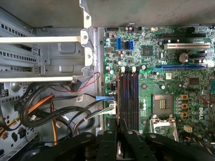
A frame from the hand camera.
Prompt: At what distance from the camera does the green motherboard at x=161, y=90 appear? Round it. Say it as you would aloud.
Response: eleven inches

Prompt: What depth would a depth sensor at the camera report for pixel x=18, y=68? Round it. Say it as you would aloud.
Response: nine inches

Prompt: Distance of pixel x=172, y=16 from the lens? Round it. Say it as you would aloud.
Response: nine inches

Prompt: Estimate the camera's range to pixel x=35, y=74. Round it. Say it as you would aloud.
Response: ten inches

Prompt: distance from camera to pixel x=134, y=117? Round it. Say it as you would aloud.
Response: eleven inches

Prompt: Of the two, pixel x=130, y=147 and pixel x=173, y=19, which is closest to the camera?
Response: pixel x=130, y=147

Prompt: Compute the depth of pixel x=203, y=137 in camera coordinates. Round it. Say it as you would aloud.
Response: eleven inches

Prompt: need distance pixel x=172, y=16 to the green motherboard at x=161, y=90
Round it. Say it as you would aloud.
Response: six inches

